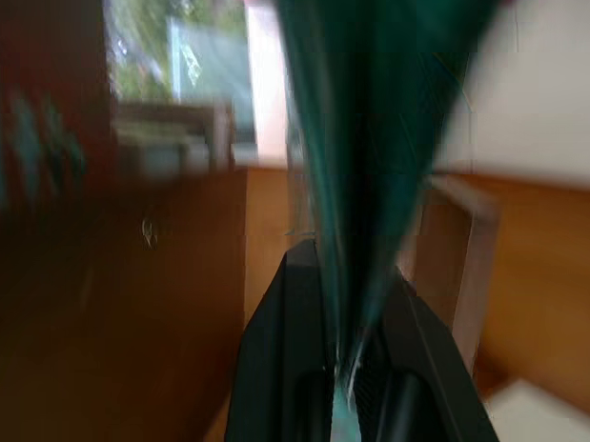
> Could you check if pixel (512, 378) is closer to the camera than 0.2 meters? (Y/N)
N
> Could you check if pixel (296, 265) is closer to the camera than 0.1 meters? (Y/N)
Y
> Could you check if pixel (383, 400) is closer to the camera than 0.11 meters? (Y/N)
Y
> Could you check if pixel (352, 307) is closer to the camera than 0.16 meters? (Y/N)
Y
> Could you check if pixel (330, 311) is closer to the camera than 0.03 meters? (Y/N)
N
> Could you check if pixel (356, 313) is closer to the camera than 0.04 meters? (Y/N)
N
